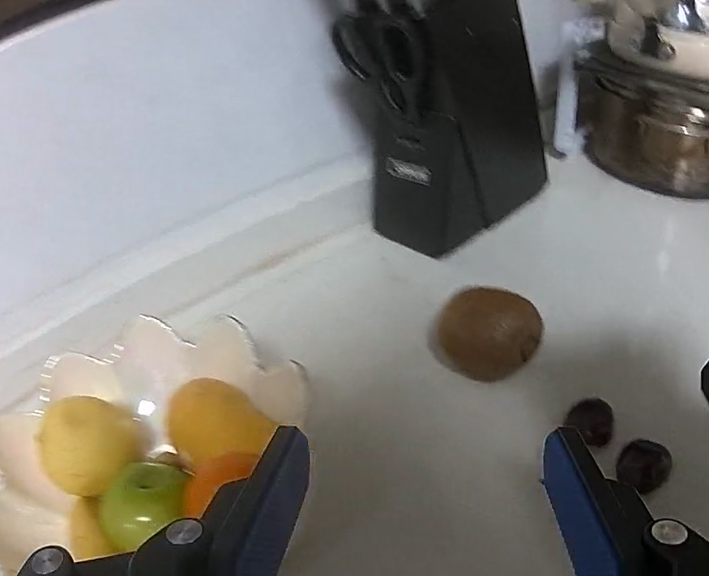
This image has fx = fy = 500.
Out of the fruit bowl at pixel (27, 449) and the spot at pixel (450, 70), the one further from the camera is the spot at pixel (450, 70).
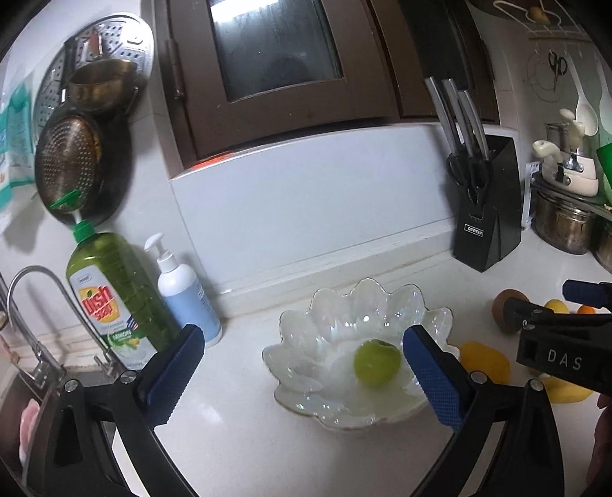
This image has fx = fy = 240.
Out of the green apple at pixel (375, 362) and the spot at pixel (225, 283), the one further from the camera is the spot at pixel (225, 283).
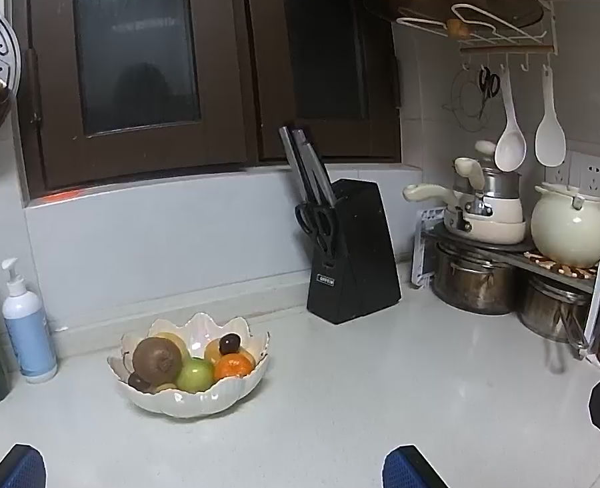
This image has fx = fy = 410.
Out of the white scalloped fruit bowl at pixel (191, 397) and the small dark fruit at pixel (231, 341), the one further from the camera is the small dark fruit.
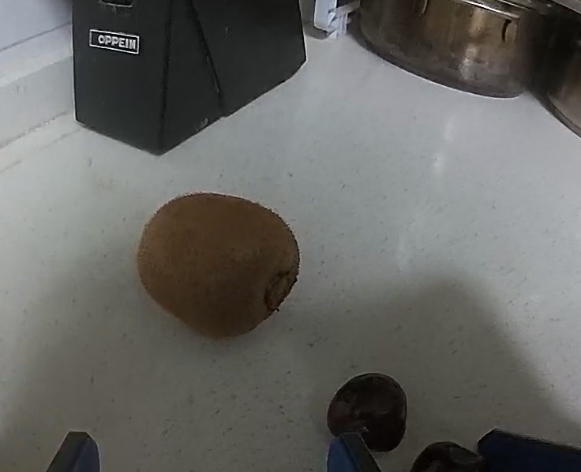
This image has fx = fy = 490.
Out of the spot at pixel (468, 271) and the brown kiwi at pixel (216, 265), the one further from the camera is the spot at pixel (468, 271).
